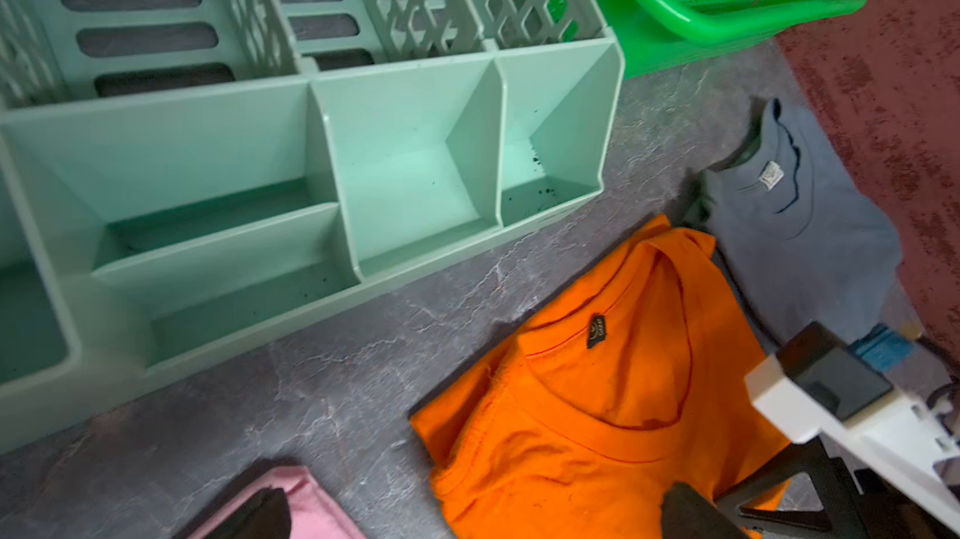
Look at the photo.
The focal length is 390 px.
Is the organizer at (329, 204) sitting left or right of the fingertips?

left

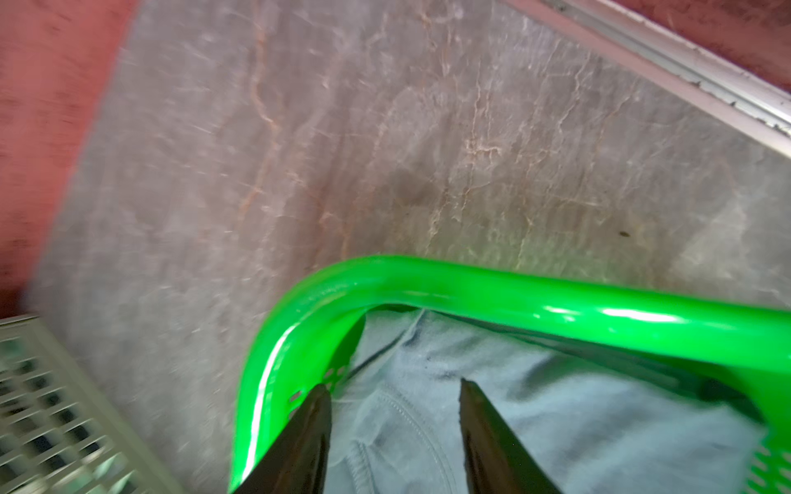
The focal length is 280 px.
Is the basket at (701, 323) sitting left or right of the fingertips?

right

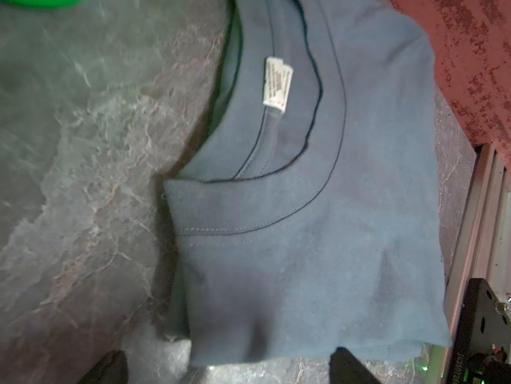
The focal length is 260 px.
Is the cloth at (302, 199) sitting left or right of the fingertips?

right

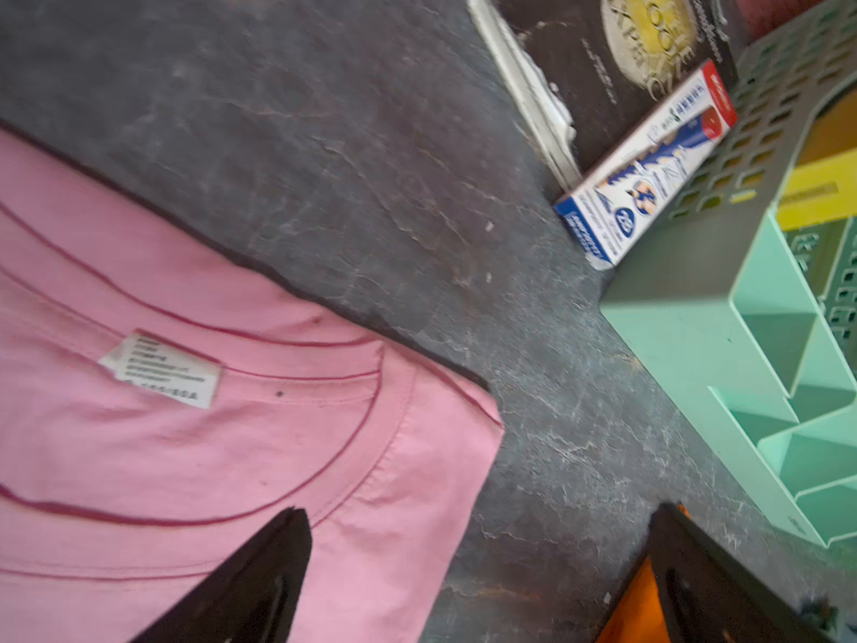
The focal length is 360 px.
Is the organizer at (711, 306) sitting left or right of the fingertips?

right

